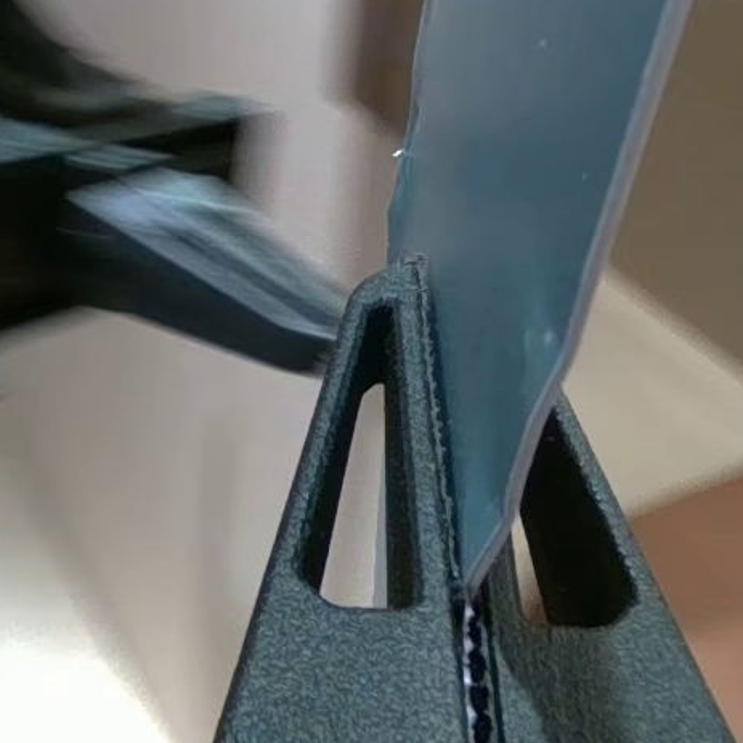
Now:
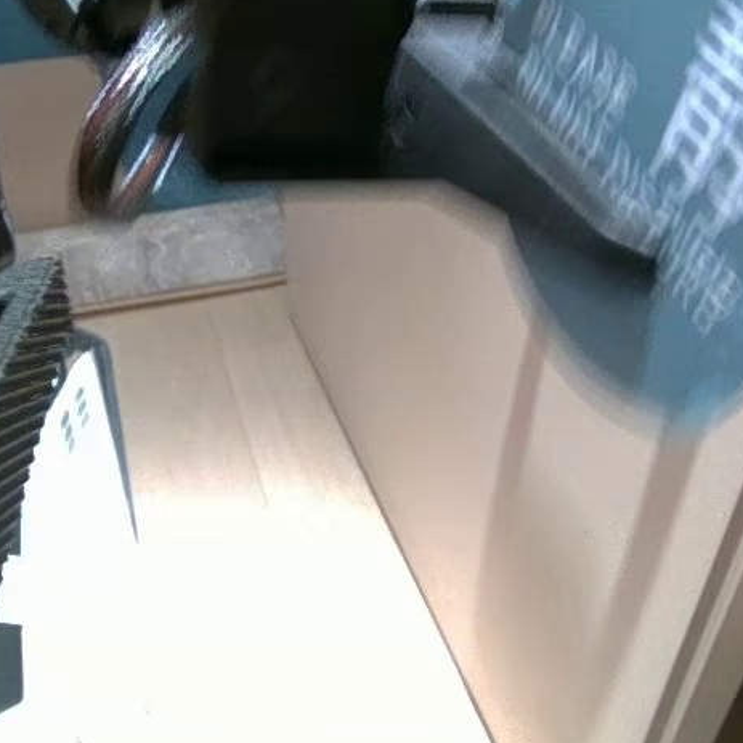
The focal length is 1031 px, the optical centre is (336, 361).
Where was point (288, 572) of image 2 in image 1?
[8, 702]
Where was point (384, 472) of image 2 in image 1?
[102, 589]
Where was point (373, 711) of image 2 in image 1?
out of view
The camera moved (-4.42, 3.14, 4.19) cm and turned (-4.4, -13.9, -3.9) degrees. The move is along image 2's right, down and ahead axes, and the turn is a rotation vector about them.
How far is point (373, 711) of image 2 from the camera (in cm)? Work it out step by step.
In image 1: out of view, so can't triangulate
Depth by eye: about 102.5 cm
